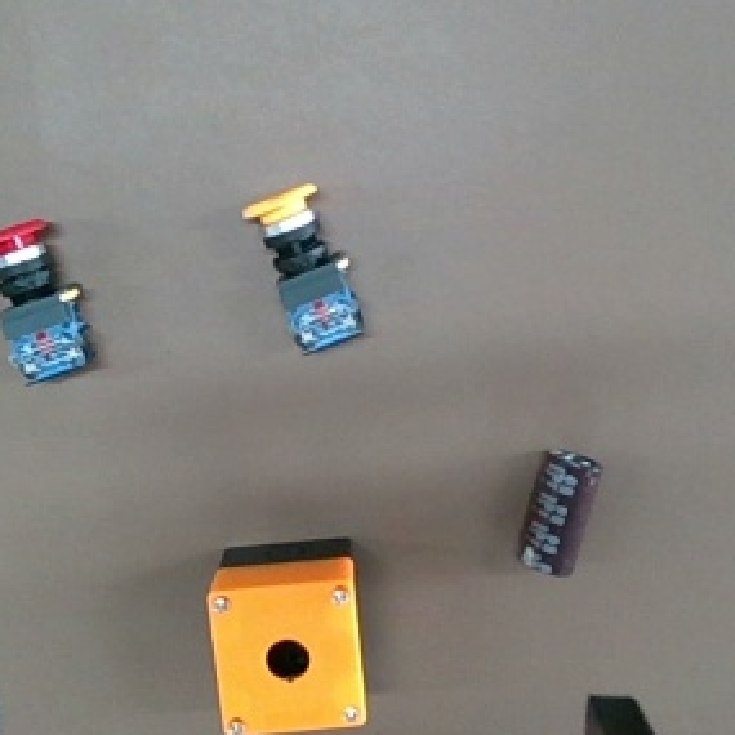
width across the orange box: 0.07 m
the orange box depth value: 0.49 m
